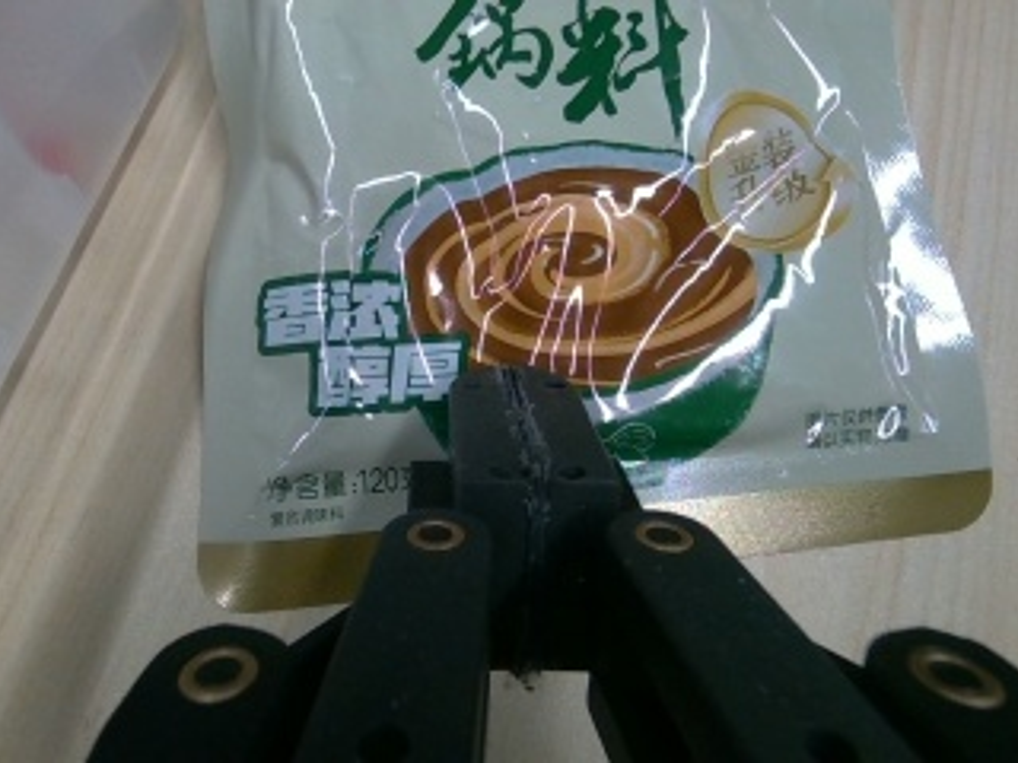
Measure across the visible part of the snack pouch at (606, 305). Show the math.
Actual size ~ 13.5 cm
Opposite edges: (208, 305), (962, 305)
Apparent size = 962 - 208 = 754 px
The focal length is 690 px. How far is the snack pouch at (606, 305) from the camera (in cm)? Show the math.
Depth = focal length * actual size / apparent size = 690 * 13.5 / 754 = 12.4 cm
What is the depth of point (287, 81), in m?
0.123
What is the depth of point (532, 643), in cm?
7.4
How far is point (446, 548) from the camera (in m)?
0.064
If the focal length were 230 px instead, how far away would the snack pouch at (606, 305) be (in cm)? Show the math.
Depth = focal length * actual size / apparent size = 230 * 13.5 / 754 = 4.1 cm
